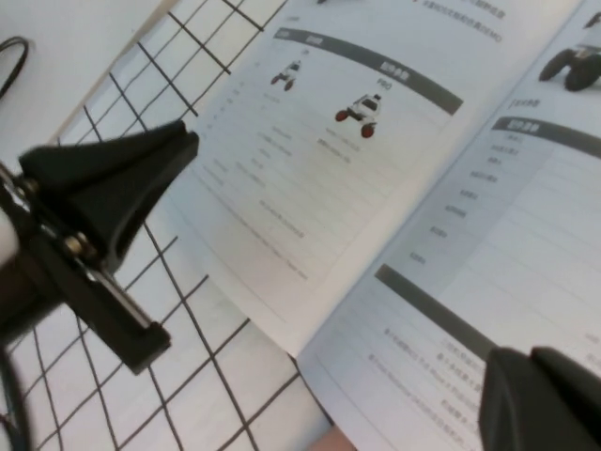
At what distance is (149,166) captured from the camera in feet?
0.84

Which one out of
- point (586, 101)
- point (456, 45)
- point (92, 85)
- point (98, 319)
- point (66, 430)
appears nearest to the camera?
point (98, 319)

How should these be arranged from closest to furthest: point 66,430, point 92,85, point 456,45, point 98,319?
point 98,319 → point 456,45 → point 66,430 → point 92,85

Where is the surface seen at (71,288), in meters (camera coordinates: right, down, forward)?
(-0.085, 0.019, 0.216)

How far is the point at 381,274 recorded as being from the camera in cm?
27.7

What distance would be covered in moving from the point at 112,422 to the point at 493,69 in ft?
0.98

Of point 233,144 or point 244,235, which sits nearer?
point 244,235

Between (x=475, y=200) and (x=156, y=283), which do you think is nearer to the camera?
(x=475, y=200)

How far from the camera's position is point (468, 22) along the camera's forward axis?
12.07 inches

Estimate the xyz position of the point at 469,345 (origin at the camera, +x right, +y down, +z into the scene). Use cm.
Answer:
(6.8, 4.3, 22.9)

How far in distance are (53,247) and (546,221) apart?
19.6 cm

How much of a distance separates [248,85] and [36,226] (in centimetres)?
22.4

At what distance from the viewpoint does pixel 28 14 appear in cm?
76.6

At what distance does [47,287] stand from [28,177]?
0.05 metres

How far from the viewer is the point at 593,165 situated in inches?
9.18

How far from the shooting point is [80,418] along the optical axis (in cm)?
36.7

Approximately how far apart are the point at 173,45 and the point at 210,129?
5.53 inches

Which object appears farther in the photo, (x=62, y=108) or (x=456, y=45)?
(x=62, y=108)

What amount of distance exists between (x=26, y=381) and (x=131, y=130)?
21.4cm

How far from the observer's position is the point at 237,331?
32.8 cm

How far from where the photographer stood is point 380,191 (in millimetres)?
301

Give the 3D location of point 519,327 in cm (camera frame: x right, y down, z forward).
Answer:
(8.5, 3.4, 22.2)

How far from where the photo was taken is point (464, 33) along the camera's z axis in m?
0.31
